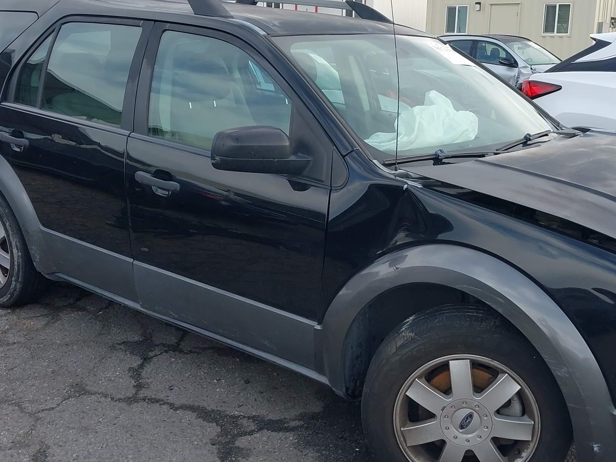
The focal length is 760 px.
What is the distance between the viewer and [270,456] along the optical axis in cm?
307

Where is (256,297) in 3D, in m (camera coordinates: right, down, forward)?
(-0.21, 0.27, 3.14)

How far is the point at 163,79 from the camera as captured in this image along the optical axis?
3465mm

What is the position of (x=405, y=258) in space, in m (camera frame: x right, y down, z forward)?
(0.34, 0.10, 2.65)

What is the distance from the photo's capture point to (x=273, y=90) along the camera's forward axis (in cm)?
311

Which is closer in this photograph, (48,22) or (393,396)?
(393,396)

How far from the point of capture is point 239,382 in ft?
12.1

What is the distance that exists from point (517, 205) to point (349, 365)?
935mm

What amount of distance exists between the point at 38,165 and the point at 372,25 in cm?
182

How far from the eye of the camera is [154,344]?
13.6ft

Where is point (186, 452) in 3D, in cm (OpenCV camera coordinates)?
(-48, 89, 311)

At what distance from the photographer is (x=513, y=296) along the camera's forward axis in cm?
239

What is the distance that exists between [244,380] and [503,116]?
1780mm

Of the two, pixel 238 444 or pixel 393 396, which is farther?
pixel 238 444

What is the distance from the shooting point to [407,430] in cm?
268

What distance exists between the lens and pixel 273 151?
280cm

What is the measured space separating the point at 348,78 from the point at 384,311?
3.39 ft

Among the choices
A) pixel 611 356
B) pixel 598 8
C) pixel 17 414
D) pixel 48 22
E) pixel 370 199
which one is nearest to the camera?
pixel 611 356

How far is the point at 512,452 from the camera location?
2588mm

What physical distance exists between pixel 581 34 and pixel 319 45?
71.8 ft

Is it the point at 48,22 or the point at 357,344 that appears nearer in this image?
the point at 357,344

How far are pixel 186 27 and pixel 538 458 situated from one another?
7.58ft

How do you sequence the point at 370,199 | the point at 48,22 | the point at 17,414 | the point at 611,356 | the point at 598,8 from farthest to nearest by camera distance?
the point at 598,8 > the point at 48,22 > the point at 17,414 > the point at 370,199 > the point at 611,356
